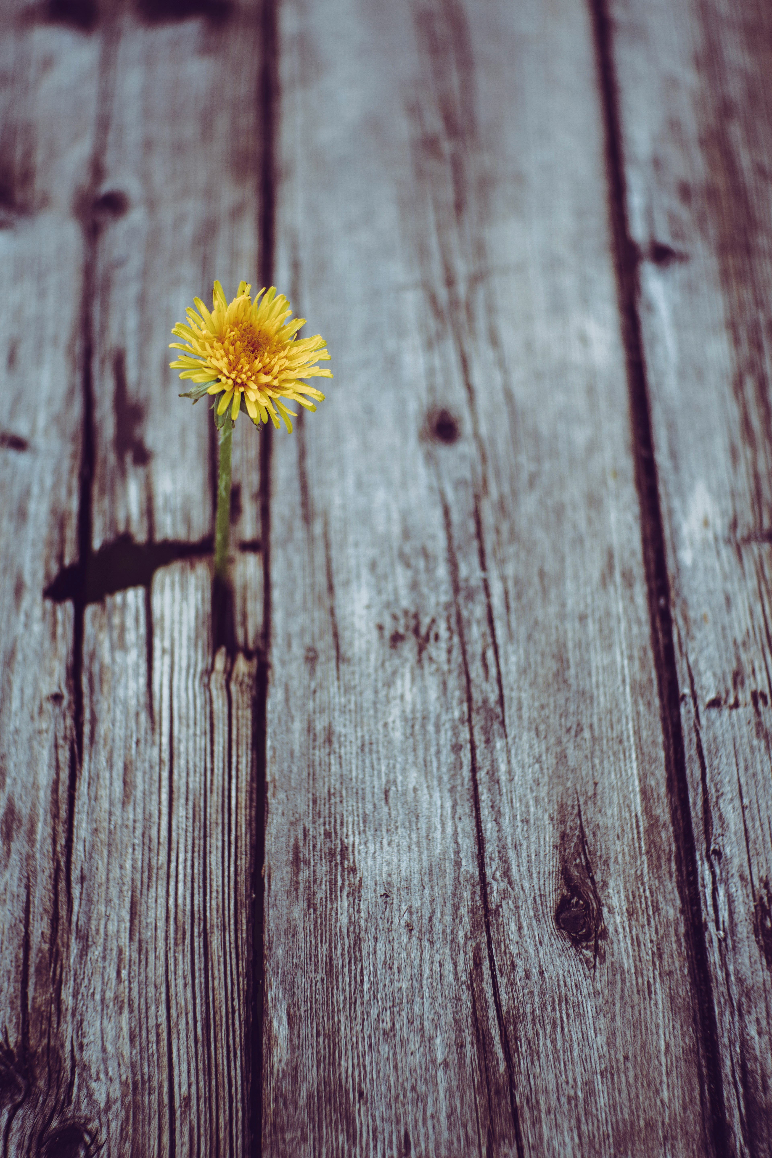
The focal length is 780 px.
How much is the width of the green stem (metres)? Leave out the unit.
0.003

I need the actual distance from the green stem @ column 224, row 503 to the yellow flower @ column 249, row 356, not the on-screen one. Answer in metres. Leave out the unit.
0.039

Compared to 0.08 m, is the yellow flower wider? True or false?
False

